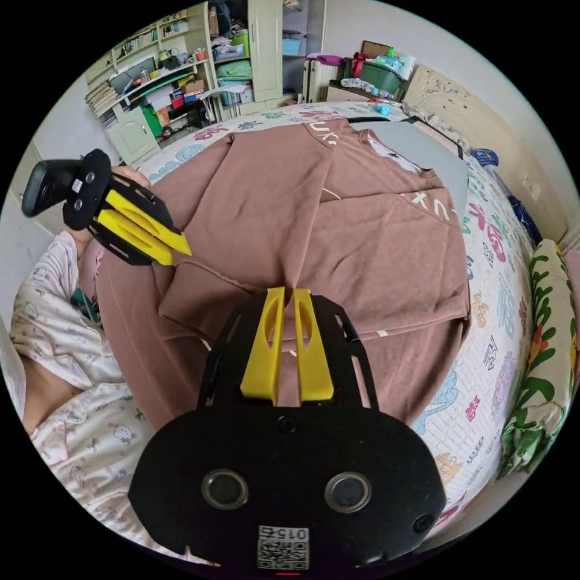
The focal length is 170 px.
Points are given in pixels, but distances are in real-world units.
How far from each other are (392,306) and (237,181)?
1.243 feet

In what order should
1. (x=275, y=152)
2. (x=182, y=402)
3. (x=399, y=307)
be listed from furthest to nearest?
(x=275, y=152), (x=399, y=307), (x=182, y=402)

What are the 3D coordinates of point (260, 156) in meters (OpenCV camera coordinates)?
(-0.074, -0.339, 0.336)

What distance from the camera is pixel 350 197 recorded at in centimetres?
29.8

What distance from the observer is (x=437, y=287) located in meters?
0.247

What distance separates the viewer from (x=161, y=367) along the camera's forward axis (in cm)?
19.6

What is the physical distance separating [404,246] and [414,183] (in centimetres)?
24.8

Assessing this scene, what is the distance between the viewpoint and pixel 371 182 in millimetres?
315

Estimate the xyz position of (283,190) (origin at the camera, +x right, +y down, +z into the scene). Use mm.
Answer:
(-14, -203, 296)

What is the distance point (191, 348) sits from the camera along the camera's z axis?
0.209 meters

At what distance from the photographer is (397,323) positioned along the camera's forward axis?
0.221 m

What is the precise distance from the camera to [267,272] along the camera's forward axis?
9.55 inches

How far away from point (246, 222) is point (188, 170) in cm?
27.6

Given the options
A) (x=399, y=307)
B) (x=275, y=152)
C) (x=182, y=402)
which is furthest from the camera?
(x=275, y=152)

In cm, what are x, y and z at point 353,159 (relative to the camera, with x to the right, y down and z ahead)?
(16.4, -34.7, 34.1)

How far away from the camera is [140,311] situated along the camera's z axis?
21.9 centimetres

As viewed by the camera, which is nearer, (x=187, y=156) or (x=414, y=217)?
(x=414, y=217)

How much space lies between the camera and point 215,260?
9.60 inches

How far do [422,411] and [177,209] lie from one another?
0.612 m

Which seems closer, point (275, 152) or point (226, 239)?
point (226, 239)

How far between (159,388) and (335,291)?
305 millimetres

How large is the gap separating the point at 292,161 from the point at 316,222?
0.664ft

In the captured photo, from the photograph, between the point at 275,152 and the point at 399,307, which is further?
the point at 275,152
